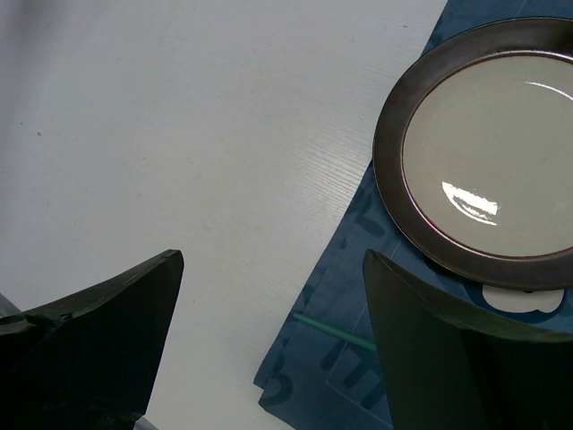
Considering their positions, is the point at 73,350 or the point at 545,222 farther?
the point at 545,222

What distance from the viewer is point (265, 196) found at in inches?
14.40

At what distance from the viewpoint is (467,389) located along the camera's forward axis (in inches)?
2.69

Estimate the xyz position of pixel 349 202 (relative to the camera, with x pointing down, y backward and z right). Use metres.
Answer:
(-0.018, -0.339, 0.061)

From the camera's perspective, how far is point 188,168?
0.398 metres

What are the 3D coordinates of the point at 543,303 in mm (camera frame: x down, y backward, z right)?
(66, -275, 203)

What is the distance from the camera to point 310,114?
0.365m

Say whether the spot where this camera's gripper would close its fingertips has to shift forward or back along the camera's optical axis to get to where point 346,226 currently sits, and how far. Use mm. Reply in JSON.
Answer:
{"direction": "forward", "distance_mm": 186}

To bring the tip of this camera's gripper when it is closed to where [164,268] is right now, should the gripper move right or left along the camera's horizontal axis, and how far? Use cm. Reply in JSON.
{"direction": "left", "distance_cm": 3.8}

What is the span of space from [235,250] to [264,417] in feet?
0.534

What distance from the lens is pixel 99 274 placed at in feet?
1.354

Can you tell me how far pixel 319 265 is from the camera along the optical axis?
33.7 centimetres

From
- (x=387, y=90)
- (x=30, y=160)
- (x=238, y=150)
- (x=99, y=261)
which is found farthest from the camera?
(x=30, y=160)

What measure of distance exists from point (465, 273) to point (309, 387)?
17.1cm

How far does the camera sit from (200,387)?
1.163 feet

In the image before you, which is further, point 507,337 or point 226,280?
point 226,280

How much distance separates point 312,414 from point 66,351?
0.298 meters

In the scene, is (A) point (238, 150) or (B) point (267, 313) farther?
(A) point (238, 150)

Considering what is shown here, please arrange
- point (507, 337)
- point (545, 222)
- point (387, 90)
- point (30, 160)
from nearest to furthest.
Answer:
point (507, 337)
point (545, 222)
point (387, 90)
point (30, 160)

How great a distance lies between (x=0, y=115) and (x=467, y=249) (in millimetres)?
635

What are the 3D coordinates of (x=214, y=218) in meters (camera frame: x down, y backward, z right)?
(-0.002, -0.379, -0.078)

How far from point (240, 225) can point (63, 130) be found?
297 mm

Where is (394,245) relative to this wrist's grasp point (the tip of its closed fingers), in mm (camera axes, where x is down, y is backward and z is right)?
(6, -167, 103)

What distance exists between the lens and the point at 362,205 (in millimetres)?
333

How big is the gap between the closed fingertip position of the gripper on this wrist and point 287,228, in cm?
20.4

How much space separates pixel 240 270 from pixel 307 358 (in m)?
0.108

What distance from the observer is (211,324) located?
0.361m
